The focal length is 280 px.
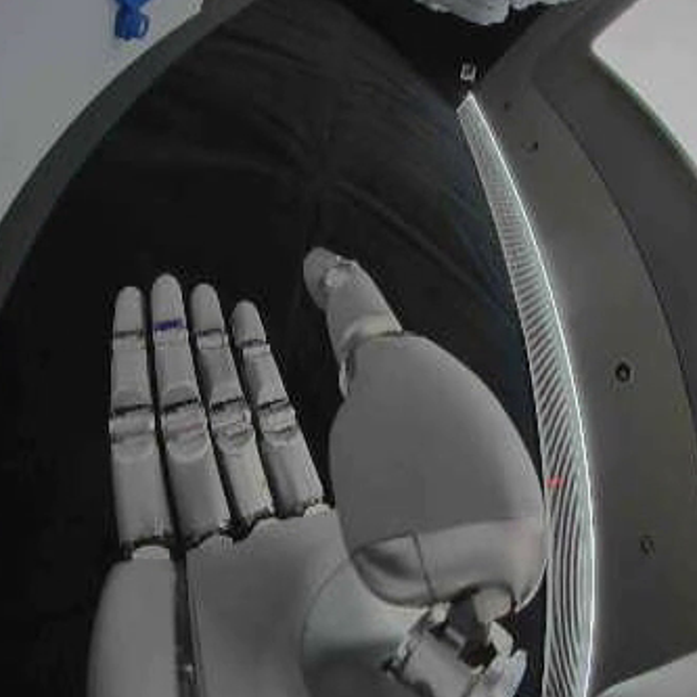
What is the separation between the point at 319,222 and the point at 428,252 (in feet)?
1.814

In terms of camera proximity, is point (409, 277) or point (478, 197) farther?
point (478, 197)

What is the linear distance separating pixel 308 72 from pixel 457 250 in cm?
104.7

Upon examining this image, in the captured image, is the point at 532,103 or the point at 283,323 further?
the point at 532,103

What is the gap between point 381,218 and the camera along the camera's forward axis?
1095mm

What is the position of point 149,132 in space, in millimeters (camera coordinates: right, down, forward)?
(-588, -525, 626)

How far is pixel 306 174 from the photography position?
0.927 meters

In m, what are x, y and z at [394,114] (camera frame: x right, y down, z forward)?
(0.295, -1.136, 1.494)

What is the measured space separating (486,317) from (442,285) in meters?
0.352

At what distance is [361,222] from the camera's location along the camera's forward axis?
3.317ft

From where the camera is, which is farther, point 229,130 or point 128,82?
point 229,130

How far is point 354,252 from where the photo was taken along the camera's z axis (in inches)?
37.20

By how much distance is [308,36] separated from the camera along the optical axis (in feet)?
4.186

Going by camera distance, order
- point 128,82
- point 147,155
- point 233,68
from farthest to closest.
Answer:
point 233,68, point 147,155, point 128,82

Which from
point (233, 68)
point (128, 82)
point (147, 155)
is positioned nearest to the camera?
point (128, 82)

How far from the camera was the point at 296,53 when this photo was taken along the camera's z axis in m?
1.143

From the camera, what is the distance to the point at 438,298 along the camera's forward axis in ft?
3.811

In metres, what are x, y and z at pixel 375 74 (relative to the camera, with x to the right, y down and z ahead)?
(0.205, -1.467, 1.563)

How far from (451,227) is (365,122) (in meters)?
0.627

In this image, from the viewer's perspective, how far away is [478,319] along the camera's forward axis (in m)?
1.313

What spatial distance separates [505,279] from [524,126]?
1.414m

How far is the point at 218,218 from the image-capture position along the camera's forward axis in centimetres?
68.8

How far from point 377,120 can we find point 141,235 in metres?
1.294
